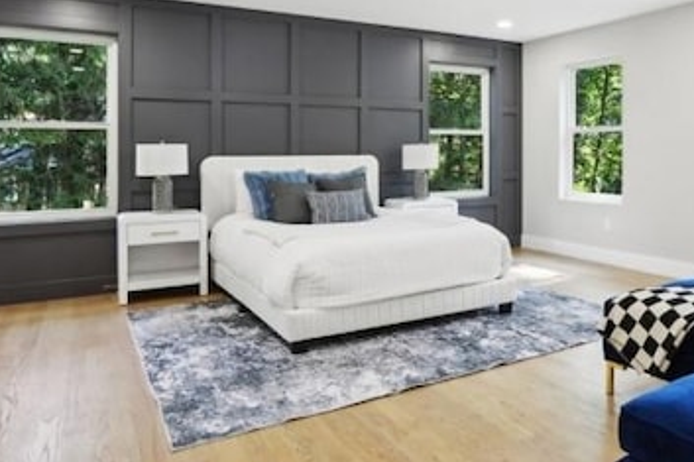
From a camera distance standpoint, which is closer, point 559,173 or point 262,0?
point 262,0

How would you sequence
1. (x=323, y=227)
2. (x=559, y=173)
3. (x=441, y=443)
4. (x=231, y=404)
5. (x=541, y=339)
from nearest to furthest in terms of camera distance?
(x=441, y=443) < (x=231, y=404) < (x=541, y=339) < (x=323, y=227) < (x=559, y=173)

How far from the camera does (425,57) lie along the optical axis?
6.53m

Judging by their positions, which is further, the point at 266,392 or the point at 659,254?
the point at 659,254

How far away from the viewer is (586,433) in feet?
8.47

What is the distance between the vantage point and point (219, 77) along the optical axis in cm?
572

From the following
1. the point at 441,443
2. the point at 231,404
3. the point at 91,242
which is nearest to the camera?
the point at 441,443

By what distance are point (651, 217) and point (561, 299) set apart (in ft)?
5.13

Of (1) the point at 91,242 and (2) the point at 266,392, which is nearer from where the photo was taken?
(2) the point at 266,392

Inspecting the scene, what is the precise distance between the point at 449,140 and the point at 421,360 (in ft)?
12.9

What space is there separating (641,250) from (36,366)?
15.8ft

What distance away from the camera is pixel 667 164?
5230 mm

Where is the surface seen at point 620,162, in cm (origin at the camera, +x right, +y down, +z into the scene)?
(277, -69, 588)

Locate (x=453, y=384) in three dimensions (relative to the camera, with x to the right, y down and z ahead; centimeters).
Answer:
(55, 77, 320)

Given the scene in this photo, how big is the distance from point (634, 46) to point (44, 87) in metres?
5.20

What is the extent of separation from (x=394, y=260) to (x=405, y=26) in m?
3.39

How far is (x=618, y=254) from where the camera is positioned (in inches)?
230

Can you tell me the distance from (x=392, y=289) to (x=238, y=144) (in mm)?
2650

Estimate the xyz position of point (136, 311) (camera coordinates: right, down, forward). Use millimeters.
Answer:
(-1489, 559, 4956)

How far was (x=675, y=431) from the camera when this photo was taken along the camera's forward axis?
154 centimetres

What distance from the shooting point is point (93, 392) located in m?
3.39

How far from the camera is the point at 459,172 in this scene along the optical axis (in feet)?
23.1

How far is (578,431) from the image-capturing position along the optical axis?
2606 mm
